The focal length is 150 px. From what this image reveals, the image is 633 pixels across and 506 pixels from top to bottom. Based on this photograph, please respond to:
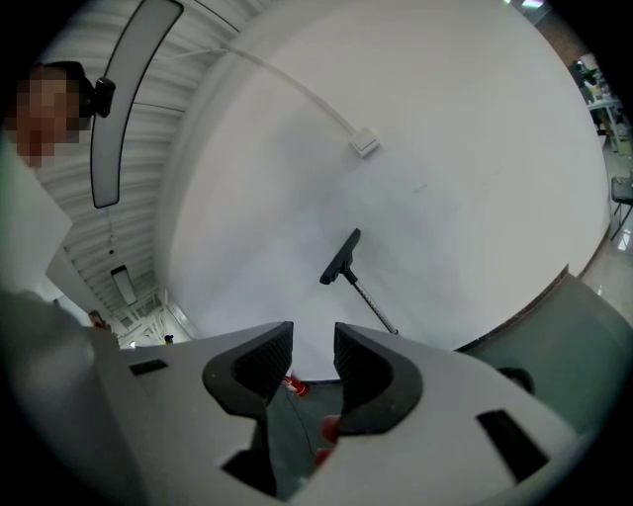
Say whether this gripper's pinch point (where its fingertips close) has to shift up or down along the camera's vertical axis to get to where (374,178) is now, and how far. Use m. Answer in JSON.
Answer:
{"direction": "up", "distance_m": 0.339}

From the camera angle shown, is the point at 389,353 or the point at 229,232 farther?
the point at 229,232

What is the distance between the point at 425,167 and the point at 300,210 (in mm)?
561

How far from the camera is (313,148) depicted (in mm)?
561

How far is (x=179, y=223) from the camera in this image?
3.449 ft

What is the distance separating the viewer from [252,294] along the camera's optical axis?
0.99 meters

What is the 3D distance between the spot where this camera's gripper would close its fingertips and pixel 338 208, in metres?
0.57

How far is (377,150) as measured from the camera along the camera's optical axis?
1.620 ft

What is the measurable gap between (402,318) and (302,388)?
146.2 cm

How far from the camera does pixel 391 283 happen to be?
66.1cm

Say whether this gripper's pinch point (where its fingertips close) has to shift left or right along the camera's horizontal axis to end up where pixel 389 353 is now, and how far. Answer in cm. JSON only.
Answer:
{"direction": "right", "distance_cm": 4.0}

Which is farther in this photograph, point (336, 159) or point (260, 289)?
point (260, 289)

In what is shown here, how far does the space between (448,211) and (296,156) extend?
2.249 feet

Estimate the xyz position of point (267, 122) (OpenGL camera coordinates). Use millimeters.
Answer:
(-241, 618, -564)

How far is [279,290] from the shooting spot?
2.931 ft

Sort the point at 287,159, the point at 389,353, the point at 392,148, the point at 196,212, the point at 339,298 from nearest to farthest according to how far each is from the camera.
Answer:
the point at 389,353, the point at 392,148, the point at 287,159, the point at 339,298, the point at 196,212

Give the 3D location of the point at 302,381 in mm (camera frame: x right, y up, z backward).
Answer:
(-176, -1470, -1349)

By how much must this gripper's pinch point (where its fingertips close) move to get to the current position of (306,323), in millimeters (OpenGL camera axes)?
(-71, -432, -825)

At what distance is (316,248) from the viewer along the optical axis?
720 mm

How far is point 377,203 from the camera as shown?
56.6cm

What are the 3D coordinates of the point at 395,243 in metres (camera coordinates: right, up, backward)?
(0.330, 0.031, -0.597)

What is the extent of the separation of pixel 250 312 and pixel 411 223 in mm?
1230

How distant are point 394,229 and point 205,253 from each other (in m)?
1.31

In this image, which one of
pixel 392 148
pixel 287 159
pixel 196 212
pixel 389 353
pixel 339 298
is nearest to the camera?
pixel 389 353

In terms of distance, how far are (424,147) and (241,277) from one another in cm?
122.7

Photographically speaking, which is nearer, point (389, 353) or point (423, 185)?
point (389, 353)

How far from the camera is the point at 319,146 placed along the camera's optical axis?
1.808 ft
